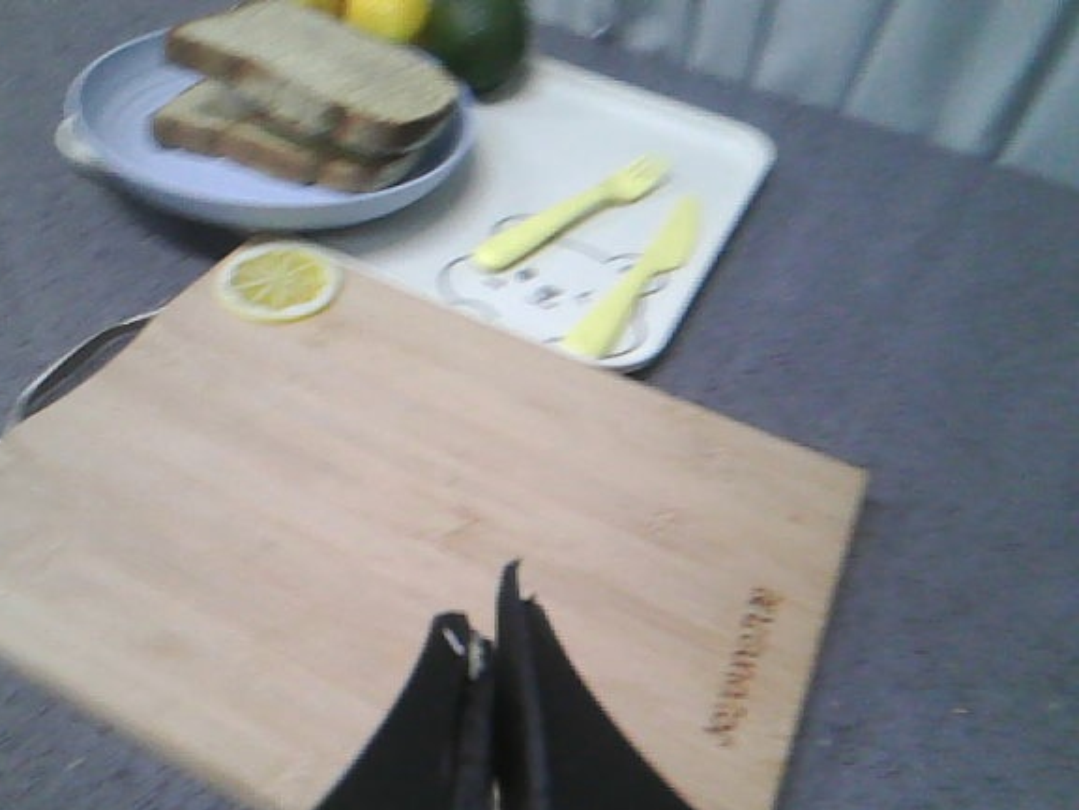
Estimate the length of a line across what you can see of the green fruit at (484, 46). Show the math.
Actual span ≈ 7.1 cm
Edges: (422, 46), (527, 46)
Span in the image = 527 − 422 = 105 px
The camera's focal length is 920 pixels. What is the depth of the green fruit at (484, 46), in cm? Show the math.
Distance = focal length × actual span / span in the image = 920 × 7.1 / 105 = 62.2 cm
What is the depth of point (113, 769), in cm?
30.9
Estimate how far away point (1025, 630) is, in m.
0.38
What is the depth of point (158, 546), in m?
0.35
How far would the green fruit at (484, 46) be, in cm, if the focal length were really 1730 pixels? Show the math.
Distance = focal length × actual span / span in the image = 1730 × 7.1 / 105 = 117.0 cm
